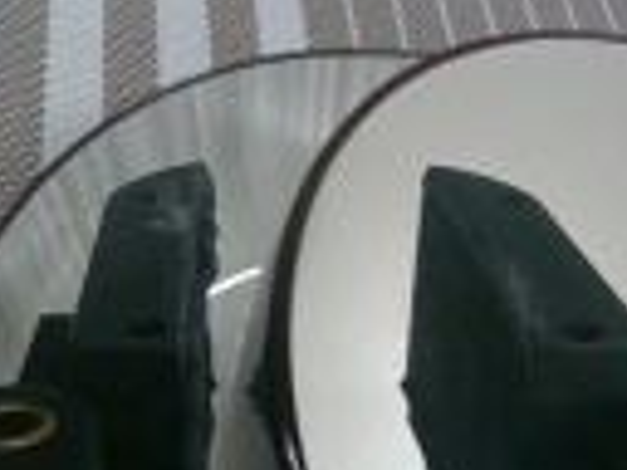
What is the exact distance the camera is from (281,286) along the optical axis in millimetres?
94

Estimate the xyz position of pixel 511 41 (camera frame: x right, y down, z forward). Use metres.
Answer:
(0.023, -0.022, 0.125)

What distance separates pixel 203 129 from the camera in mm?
169

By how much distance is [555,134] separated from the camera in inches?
5.29

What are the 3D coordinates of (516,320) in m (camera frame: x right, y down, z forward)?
(0.014, 0.006, 0.078)

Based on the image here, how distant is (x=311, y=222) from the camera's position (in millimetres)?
94

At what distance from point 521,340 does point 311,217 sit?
0.080 feet

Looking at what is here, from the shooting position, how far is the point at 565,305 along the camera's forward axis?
79 millimetres

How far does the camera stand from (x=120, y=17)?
0.218 meters

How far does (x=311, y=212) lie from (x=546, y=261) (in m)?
0.021

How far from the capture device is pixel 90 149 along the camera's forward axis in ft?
0.504

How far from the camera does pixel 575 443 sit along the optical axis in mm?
76

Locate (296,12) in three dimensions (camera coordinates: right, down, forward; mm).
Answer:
(-4, -50, 240)

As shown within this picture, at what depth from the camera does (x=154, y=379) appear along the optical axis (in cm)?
7.6
